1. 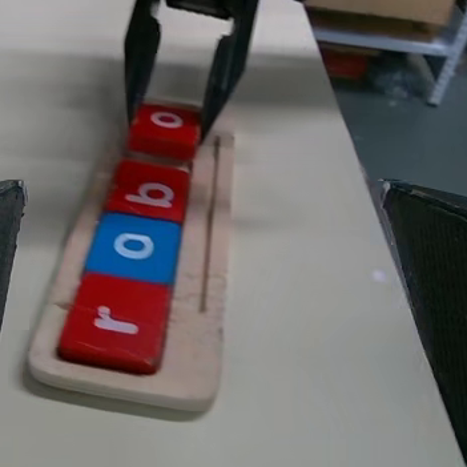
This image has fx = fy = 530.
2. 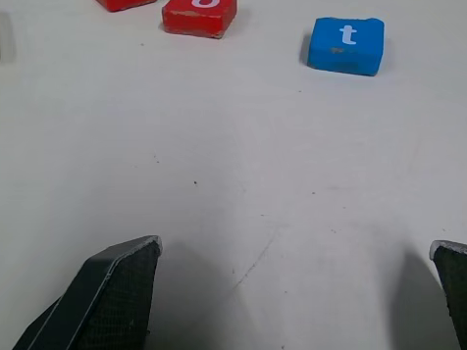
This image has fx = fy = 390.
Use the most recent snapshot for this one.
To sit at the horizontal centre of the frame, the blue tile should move left.
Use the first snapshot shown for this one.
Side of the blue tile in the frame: left.
